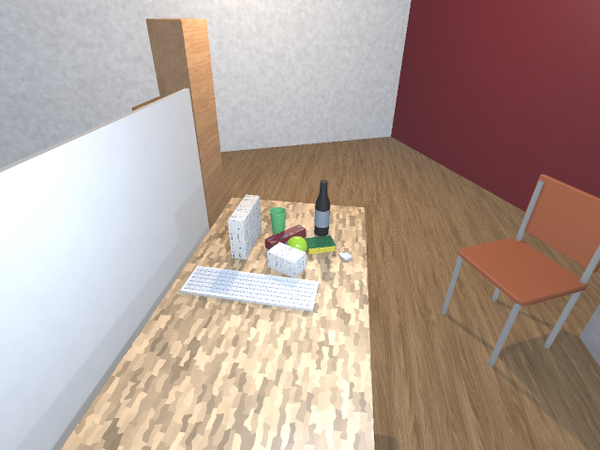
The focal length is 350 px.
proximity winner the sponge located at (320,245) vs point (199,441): Point (199,441).
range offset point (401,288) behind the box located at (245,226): 3.5 feet.
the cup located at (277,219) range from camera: 4.5 feet.
